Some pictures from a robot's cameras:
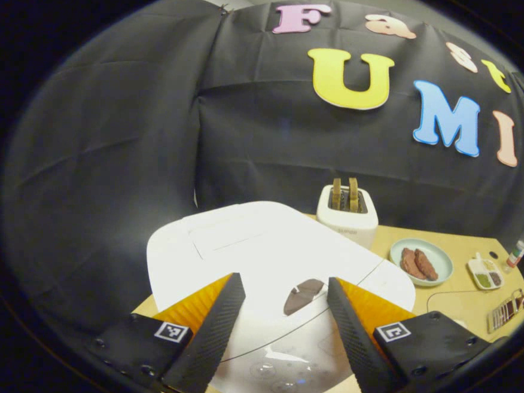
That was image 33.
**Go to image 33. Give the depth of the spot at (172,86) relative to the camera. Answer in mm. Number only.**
686

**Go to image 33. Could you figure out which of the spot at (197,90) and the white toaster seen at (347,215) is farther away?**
spot at (197,90)

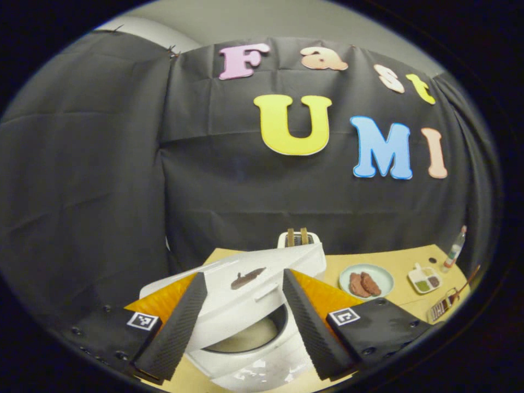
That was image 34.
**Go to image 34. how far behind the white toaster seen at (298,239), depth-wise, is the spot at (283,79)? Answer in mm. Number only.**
167

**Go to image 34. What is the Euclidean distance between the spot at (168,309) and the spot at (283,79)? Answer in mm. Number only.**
999

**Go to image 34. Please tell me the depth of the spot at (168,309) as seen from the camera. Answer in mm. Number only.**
75

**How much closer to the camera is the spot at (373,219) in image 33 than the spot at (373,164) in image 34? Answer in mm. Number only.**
323

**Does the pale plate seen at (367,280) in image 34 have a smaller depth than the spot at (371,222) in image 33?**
Nope.

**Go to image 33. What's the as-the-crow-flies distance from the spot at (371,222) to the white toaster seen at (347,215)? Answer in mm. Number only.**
59

